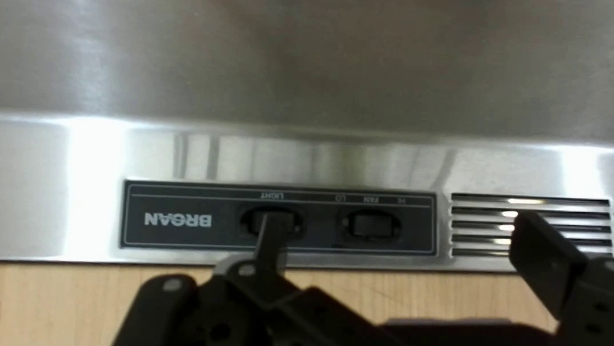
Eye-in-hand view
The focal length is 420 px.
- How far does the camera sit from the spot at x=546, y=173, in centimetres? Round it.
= 20
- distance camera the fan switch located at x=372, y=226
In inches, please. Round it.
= 7
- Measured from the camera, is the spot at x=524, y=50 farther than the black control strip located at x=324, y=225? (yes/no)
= no
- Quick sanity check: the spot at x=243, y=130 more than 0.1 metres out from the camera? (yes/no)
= yes
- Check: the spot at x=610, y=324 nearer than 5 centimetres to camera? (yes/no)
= no
